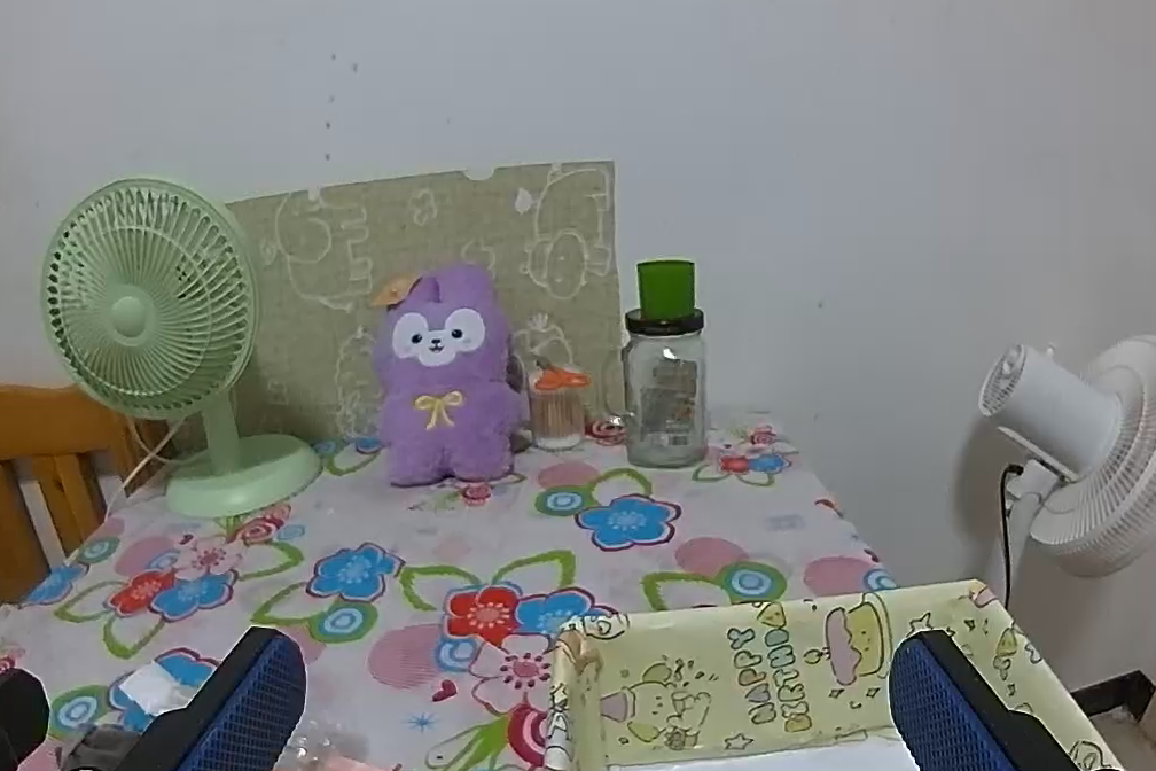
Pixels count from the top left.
To centre the white floor fan by trimming the frame, which side should I trim, right or left?

left

Suppose I mirror this picture across its vertical axis. Would the yellow cartoon-print box at x=782, y=676 then appear on the left or right?

left

A mislabeled point sits on the purple plush although it was supposed to mark the white floor fan. Is the mistake an offset to the left or right?

left

